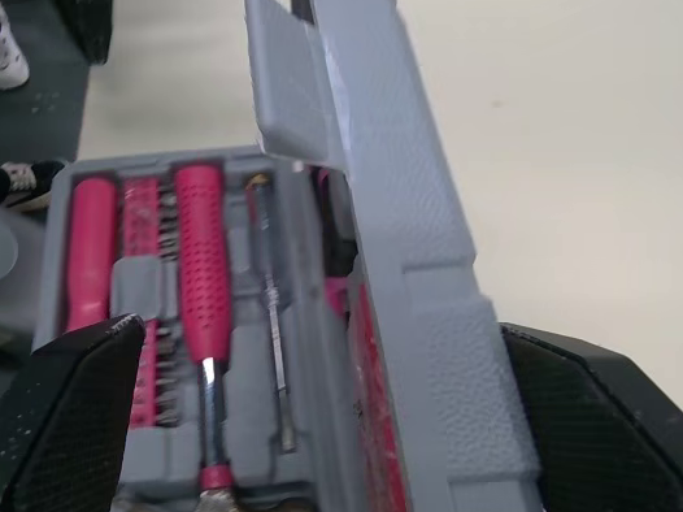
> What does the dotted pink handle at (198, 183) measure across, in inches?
0.8 inches, roughly.
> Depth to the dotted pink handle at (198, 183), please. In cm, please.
25.2 centimetres from the camera.
